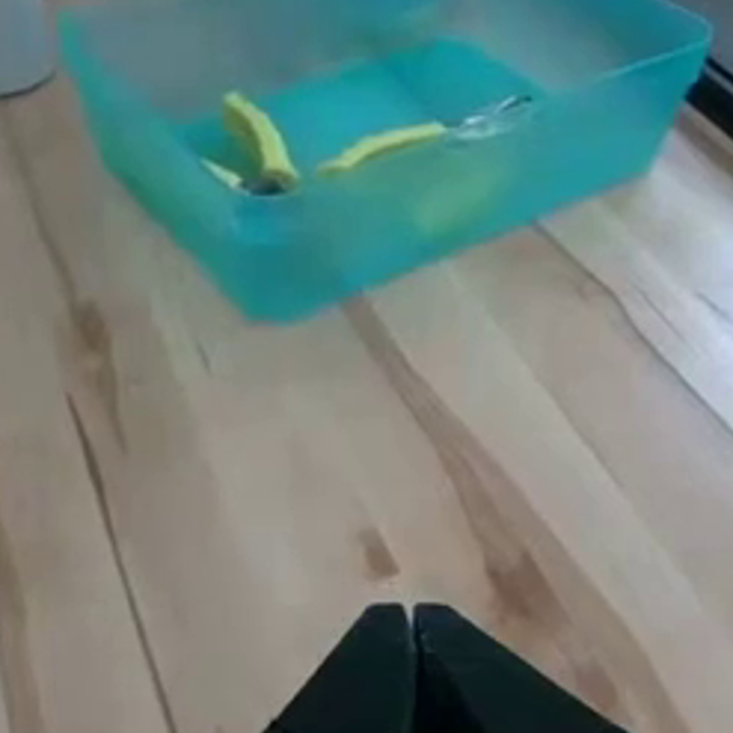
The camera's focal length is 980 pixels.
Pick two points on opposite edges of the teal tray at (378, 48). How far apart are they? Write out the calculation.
Real size ~ 27.3 cm
Opposite edges: (113, 173), (702, 62)
Size in the image = sqrt((702 - 113)**2 + (173 - 62)**2) = 599 px
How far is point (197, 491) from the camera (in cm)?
34.6
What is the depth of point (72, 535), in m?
0.33
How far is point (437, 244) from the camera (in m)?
0.42
